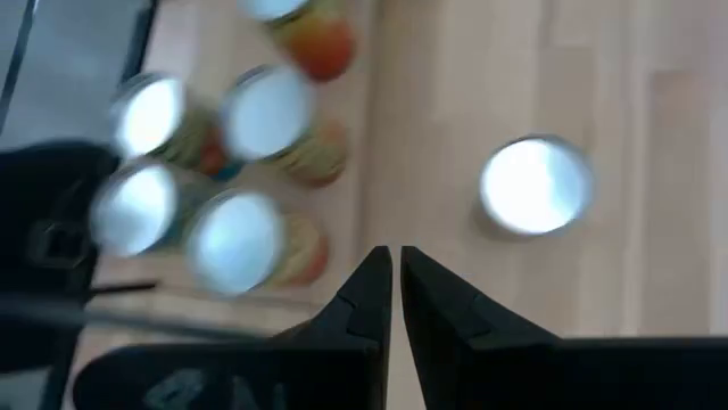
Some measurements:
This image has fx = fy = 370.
From the hand's current position, the silver-topped can near (537, 177) is to the right.
